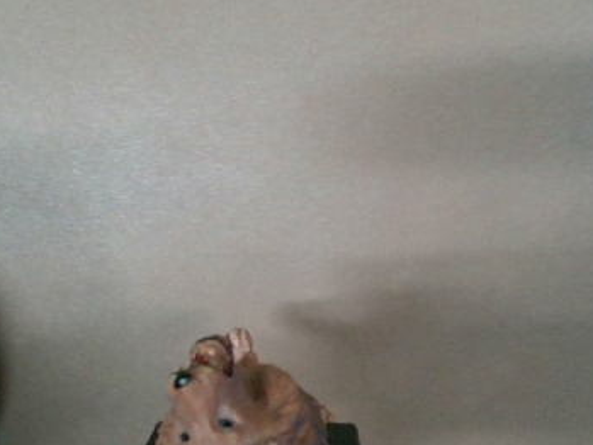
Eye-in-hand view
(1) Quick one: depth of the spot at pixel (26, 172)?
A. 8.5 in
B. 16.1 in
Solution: A
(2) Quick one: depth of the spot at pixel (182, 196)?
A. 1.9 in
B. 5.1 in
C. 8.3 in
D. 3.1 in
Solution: C
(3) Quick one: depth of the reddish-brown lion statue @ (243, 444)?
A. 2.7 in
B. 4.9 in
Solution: B
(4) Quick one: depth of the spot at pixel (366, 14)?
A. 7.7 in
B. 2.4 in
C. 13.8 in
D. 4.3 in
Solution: A
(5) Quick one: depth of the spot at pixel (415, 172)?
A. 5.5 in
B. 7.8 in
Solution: B
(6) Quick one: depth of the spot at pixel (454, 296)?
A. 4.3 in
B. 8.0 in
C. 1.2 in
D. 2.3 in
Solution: B
